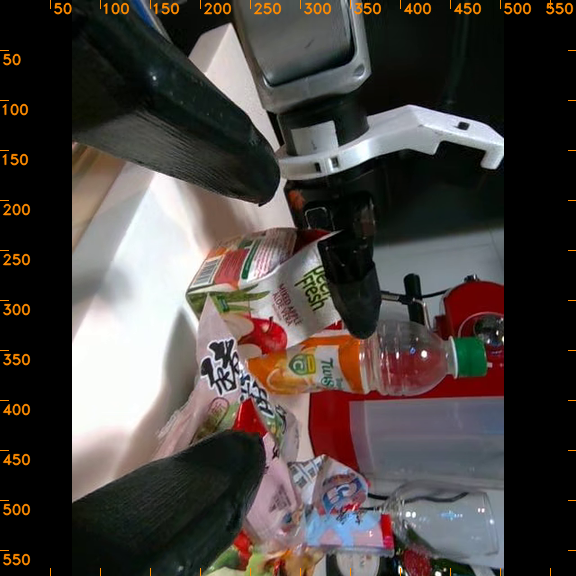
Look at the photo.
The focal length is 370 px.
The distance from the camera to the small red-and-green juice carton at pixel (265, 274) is 225 mm.
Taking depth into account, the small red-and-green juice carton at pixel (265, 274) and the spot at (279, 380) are 104 mm apart.
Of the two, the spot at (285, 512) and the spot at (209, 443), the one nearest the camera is the spot at (209, 443).
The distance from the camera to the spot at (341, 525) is 191 mm.
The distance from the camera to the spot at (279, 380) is 289 mm.
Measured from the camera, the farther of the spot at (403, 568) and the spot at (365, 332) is the spot at (403, 568).
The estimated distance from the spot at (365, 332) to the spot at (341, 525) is 106 mm.
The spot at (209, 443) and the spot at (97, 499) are 29 mm apart.
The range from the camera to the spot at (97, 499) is 75 mm.
